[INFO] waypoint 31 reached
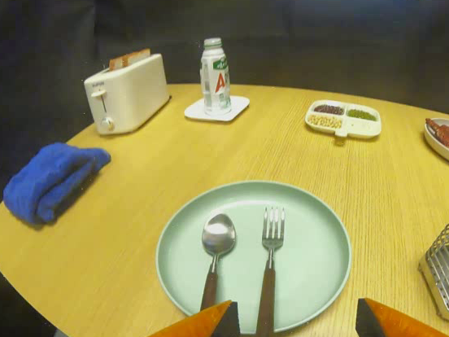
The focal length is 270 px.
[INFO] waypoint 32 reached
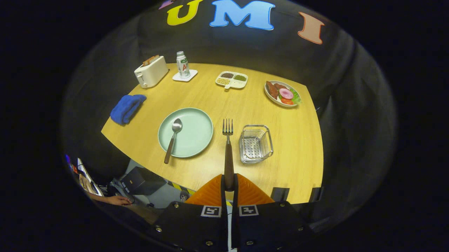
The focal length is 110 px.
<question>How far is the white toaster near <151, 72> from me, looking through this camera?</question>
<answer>45.9 cm</answer>
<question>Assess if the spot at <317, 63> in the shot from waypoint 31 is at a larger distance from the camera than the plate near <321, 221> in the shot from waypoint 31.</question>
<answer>yes</answer>
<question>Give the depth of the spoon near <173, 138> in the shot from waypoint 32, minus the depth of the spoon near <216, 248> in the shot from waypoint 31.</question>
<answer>7.7 cm</answer>
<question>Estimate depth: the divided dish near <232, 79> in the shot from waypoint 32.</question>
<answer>55.6 cm</answer>
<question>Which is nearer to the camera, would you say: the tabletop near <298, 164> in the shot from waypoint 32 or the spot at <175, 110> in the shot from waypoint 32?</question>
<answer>the tabletop near <298, 164> in the shot from waypoint 32</answer>
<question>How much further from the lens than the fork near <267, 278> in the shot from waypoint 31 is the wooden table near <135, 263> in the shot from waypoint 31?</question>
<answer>6.1 cm</answer>
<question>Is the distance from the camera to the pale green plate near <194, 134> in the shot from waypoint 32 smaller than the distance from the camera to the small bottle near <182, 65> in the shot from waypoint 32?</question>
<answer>yes</answer>
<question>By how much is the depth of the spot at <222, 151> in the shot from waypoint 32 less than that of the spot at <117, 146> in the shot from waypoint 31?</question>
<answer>19.1 cm</answer>
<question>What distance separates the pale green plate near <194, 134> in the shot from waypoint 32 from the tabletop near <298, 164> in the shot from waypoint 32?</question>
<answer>38.6 cm</answer>
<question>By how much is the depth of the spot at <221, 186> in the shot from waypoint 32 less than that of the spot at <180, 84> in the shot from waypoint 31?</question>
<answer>81.8 cm</answer>
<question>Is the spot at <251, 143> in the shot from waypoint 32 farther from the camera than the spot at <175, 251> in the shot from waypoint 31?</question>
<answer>yes</answer>
